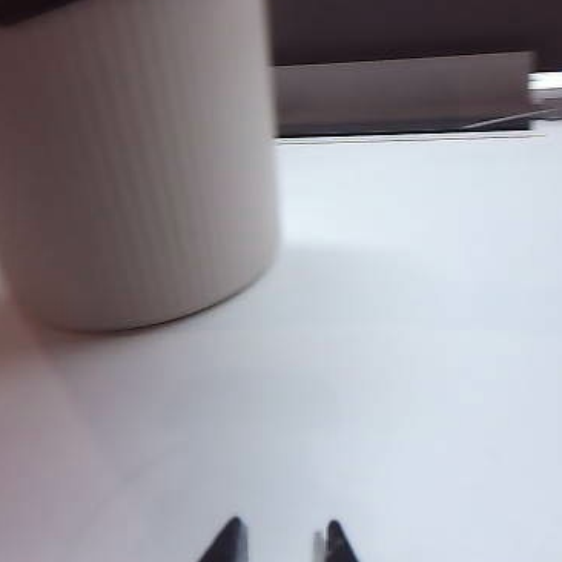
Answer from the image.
how far is the bin seen at 114,149 in front of gripper along the direction its pointing
I need it in inches. A rough figure will do. approx. 11 inches
What's the sideways correction so the jaws line up with the bin seen at 114,149? I need it in inches. A rough figure will do. left 5 inches
